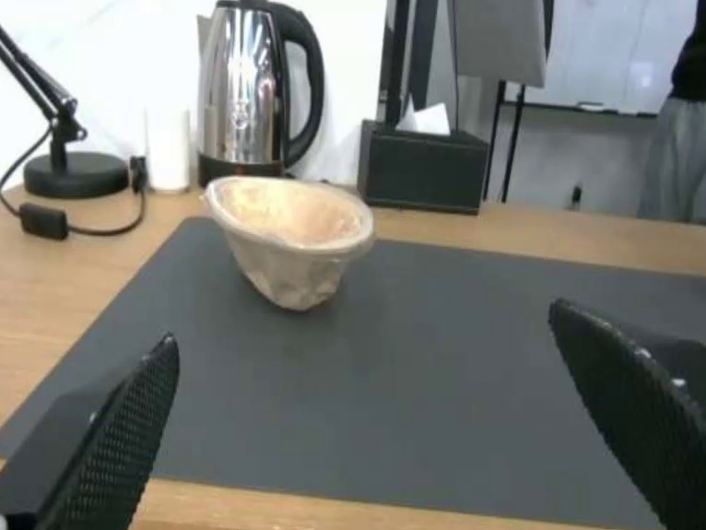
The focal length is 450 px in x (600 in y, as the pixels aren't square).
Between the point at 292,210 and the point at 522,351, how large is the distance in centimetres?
26.0

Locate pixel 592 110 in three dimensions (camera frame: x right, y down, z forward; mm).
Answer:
(1391, -673, 2733)

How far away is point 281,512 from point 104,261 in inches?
12.94

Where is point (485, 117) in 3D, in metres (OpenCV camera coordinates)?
(0.803, -0.668, 2.823)

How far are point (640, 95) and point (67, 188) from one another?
299.1 centimetres

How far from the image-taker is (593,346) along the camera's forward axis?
0.106 metres

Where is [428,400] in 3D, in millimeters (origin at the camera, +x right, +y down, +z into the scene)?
(53, 73, 320)

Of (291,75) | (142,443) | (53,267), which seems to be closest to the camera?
(142,443)

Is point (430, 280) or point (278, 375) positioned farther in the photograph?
point (430, 280)

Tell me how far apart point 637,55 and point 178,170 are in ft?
9.196

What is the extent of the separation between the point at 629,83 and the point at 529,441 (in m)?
2.915

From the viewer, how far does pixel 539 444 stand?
0.298 meters

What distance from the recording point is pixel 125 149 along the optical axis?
0.828 meters

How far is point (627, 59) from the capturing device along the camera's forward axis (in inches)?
104.01

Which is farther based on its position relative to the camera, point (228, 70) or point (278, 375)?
point (228, 70)

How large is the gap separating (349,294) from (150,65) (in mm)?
574

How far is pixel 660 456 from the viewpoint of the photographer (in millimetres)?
87

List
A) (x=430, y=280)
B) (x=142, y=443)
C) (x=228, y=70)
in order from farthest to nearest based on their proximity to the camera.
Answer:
(x=228, y=70) → (x=430, y=280) → (x=142, y=443)

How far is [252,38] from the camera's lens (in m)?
0.662

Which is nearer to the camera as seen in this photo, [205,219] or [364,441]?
[364,441]

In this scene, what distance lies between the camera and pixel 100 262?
444 mm

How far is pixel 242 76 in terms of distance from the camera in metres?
0.667

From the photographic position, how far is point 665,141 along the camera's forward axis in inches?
46.77
